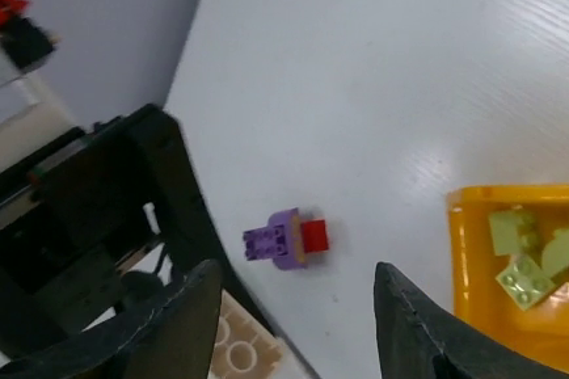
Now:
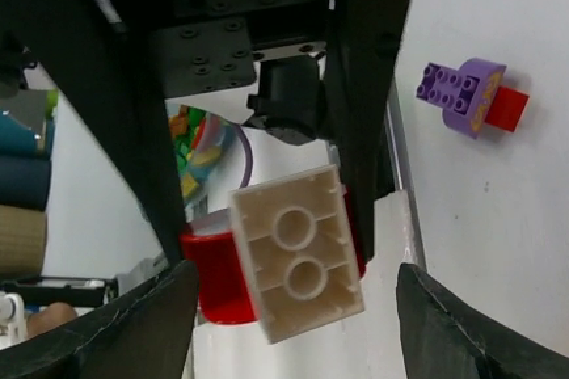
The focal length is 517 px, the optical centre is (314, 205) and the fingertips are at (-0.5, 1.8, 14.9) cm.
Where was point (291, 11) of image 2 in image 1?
[127, 225]
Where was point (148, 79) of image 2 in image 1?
[51, 325]
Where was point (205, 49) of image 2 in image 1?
[83, 282]
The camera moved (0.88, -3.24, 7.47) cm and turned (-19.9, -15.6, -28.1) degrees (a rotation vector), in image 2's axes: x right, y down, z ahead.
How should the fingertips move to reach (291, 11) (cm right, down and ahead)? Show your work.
In image 1: (127, 225)
Lens distortion: too large to triangulate
Depth ≈ 18.6 cm
Right of the camera = (x - centre x) · depth / focal length = (291 - 314) · 18.6 / 517 = -0.8 cm
Down from the camera = (y - centre y) · depth / focal length = (11 - 205) · 18.6 / 517 = -7.0 cm
From the fingertips = (right, down, depth) - fingertips = (-0.8, -7.0, 18.6) - (-0.5, 1.8, 14.9) = (-0.3, -8.8, 3.7) cm
Is that point where the fingertips would close? no
